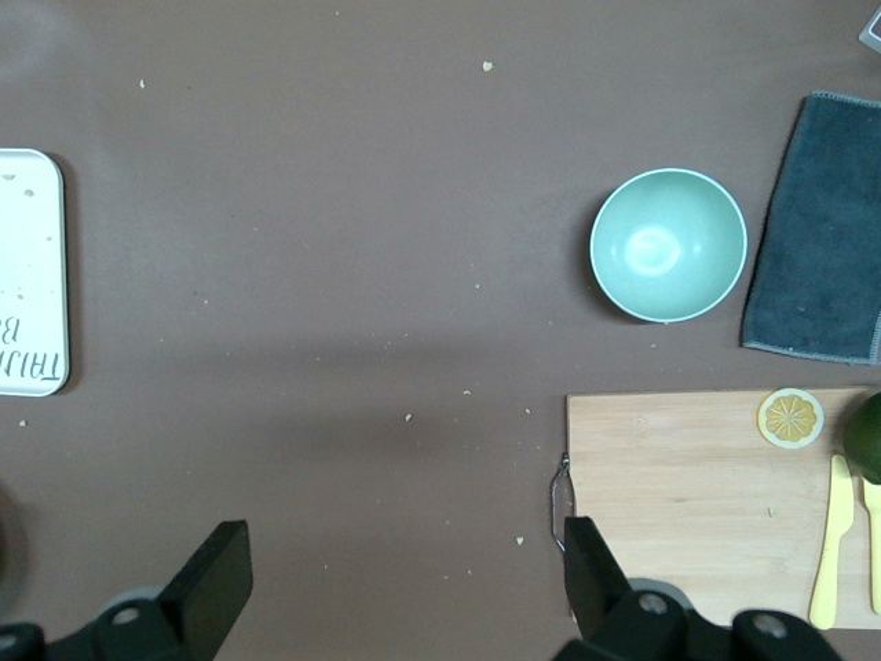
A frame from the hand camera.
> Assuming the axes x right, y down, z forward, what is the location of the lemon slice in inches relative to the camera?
(12.9, 3.0, 19.6)
